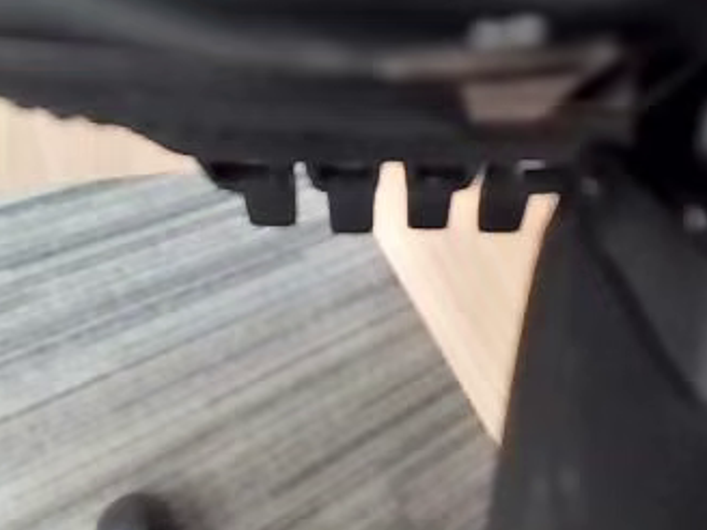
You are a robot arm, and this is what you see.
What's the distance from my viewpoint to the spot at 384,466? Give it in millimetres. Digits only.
585
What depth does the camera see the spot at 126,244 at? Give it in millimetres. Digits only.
615
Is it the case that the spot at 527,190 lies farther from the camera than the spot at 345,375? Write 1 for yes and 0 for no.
0
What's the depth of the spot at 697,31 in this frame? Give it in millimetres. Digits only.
48
